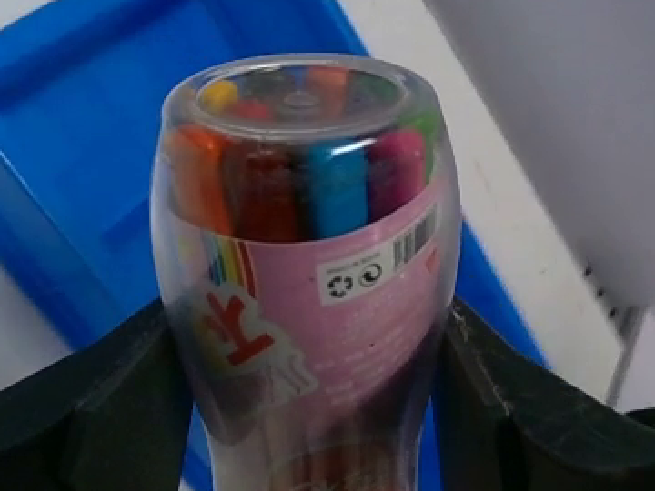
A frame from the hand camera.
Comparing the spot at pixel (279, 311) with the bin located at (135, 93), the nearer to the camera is the spot at pixel (279, 311).
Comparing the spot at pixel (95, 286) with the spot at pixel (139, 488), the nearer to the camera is the spot at pixel (139, 488).
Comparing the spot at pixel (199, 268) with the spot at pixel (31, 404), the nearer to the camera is the spot at pixel (31, 404).
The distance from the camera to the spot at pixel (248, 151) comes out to 9.8 centimetres.
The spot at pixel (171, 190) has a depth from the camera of 10.7 centimetres.
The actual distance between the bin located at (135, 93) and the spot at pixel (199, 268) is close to 28.5 centimetres.
